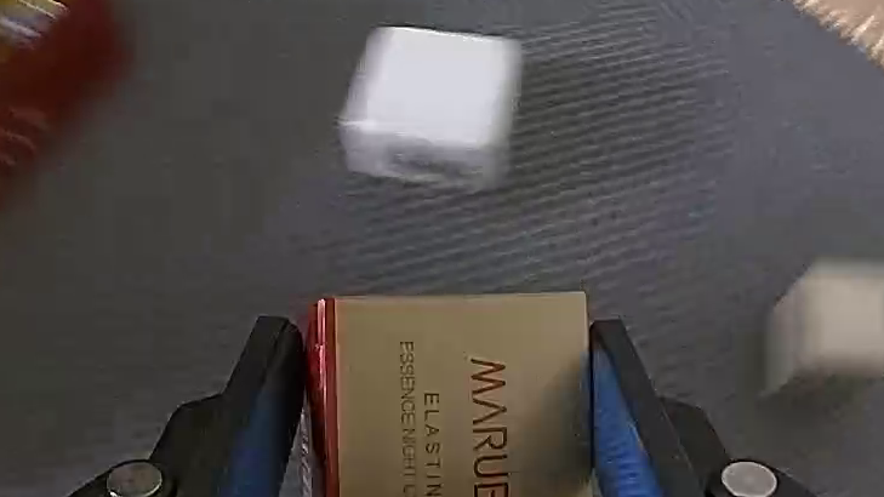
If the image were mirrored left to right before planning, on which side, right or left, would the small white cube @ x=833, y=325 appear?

Left.

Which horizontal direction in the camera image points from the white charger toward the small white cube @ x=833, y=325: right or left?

Right.

